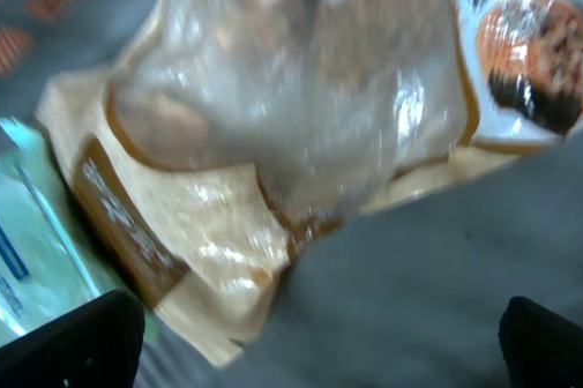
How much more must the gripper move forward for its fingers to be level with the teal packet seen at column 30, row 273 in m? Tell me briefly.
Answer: About 0.048 m along the axis.
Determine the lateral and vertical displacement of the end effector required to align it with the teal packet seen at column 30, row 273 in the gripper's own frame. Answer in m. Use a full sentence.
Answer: The gripper should go 0.117 m to the left and 0.028 m down.
